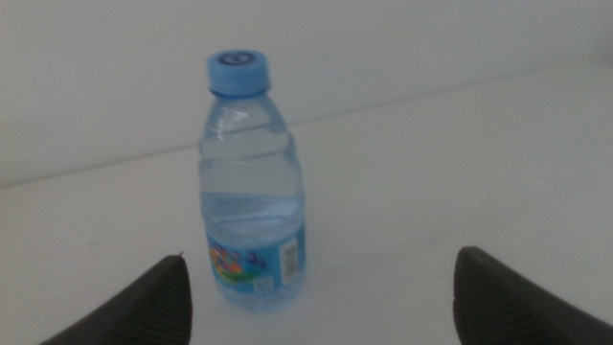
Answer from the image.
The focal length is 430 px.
Tell me the sideways offset of the bottle relative to the end effector. A rough figure will do.
Answer: left 4 centimeters
